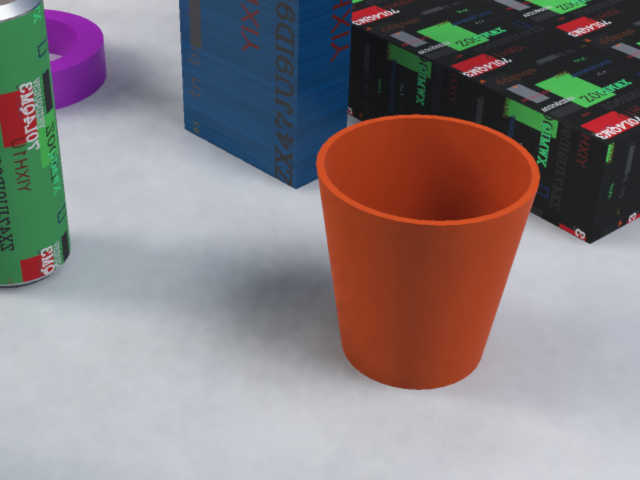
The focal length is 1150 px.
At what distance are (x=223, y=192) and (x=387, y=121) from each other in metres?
0.145

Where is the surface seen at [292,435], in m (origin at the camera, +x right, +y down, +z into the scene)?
(-0.011, 0.076, 0.447)

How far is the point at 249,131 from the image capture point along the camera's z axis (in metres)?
0.612

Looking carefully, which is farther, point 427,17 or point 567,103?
point 427,17

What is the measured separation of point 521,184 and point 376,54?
204 mm

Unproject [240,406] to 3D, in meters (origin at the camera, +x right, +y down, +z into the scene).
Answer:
(-0.032, 0.067, 0.460)

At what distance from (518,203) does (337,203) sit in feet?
0.221

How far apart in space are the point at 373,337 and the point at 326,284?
7.7 cm

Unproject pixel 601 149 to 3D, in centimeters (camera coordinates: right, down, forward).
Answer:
(13.2, -4.3, 53.9)

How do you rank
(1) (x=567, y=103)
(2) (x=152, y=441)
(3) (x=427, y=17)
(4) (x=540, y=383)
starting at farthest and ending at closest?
(3) (x=427, y=17), (1) (x=567, y=103), (4) (x=540, y=383), (2) (x=152, y=441)

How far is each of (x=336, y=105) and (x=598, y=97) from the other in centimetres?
13.3

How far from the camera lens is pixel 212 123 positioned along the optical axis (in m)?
0.633

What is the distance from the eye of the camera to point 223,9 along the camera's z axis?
0.588 meters

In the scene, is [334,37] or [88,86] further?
[88,86]

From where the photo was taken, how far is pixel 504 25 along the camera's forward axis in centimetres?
65.0

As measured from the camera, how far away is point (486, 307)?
0.454 metres

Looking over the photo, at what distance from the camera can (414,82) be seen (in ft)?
2.043

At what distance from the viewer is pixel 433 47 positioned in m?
0.621

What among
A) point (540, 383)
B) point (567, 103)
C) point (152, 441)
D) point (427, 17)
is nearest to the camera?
point (152, 441)

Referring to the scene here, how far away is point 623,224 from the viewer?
57.9cm

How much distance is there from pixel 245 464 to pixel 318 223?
173 millimetres

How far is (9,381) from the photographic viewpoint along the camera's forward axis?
46.9 cm
